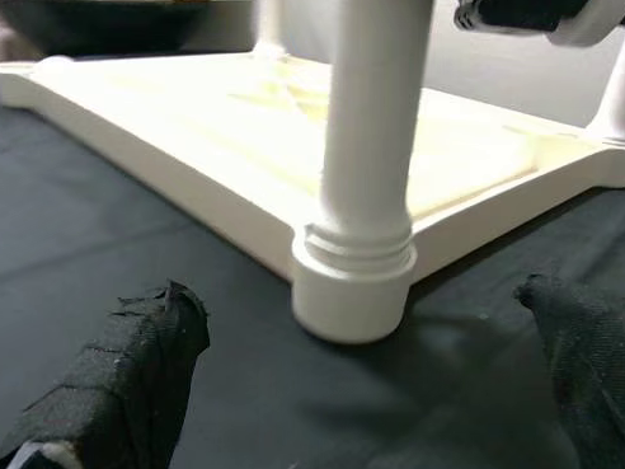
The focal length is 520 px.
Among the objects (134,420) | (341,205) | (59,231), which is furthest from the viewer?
(59,231)

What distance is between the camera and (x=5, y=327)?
0.754ft

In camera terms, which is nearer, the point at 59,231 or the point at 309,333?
the point at 309,333

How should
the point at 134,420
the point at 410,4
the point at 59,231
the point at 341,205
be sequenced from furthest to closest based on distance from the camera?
the point at 59,231 → the point at 341,205 → the point at 410,4 → the point at 134,420

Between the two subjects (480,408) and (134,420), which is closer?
(134,420)

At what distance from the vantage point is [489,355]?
0.23 meters

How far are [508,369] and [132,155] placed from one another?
0.29m

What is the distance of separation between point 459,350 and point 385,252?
6.0cm

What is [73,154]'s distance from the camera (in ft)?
1.37

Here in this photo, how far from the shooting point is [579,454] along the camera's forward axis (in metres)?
0.08

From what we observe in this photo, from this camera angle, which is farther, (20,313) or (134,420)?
(20,313)

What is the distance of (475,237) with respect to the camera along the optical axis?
0.975ft

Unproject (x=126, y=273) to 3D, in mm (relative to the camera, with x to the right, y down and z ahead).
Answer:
(-97, 21, 272)

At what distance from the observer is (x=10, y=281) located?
261 millimetres

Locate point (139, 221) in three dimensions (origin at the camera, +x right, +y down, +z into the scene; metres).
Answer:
(-0.107, -0.008, 0.322)

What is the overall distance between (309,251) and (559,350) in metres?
0.14

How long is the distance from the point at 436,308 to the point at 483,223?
73 mm

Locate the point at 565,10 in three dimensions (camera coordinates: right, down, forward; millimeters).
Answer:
(86, -76, 175)

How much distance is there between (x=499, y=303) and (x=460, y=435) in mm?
95

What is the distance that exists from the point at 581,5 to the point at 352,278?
12.7 cm

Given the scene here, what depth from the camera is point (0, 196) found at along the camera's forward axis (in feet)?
1.13

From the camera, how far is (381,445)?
18.0 cm

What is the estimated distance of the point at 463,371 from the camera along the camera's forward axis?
8.47 inches
